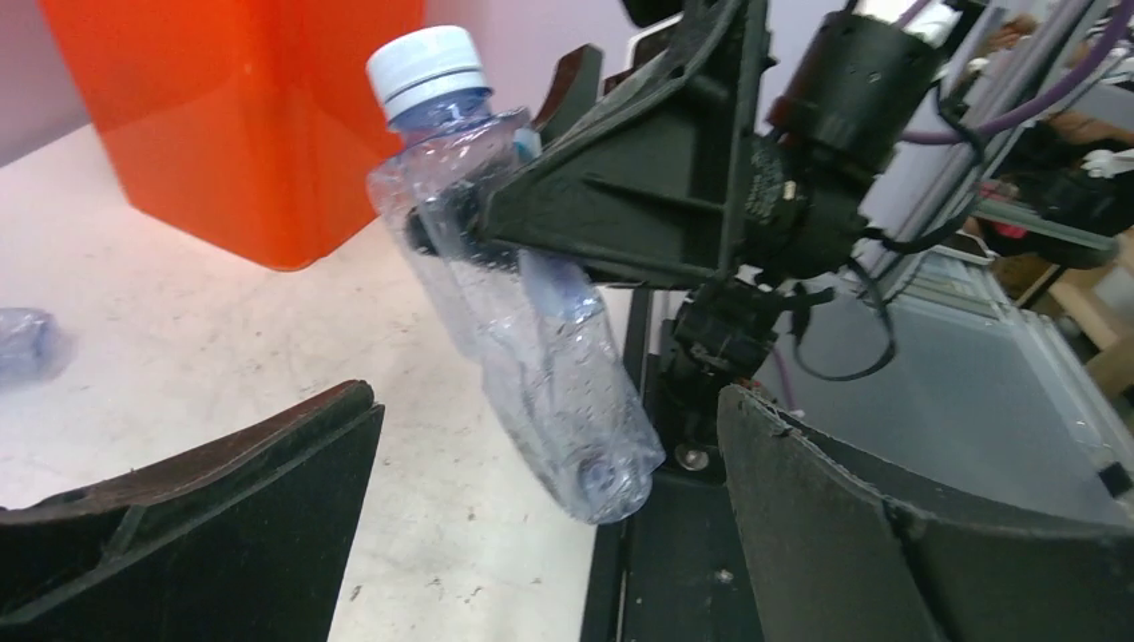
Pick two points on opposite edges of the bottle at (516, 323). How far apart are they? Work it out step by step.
True size ≈ 17.4 cm
Endpoints: (402, 37), (595, 522)
Size in pixels = √((595 − 402)² + (522 − 37)²) = 522 px
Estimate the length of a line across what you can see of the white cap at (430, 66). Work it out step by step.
True size ≈ 3.2 cm
Endpoints: (372, 86), (477, 51)
Size in pixels = √((477 − 372)² + (86 − 51)²) = 111 px
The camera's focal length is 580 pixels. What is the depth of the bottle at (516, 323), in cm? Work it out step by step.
Distance = focal length × true size ÷ size in pixels = 580 × 17.4 ÷ 522 = 19.3 cm
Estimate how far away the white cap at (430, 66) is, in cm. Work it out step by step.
Distance = focal length × true size ÷ size in pixels = 580 × 3.2 ÷ 111 = 16.7 cm
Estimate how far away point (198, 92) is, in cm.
46.9
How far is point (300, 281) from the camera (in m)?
0.588
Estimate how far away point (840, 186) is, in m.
0.265
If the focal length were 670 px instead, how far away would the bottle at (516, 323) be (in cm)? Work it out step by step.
Distance = focal length × true size ÷ size in pixels = 670 × 17.4 ÷ 522 = 22.3 cm
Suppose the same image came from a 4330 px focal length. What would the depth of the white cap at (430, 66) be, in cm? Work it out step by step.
Distance = focal length × true size ÷ size in pixels = 4330 × 3.2 ÷ 111 = 124.8 cm
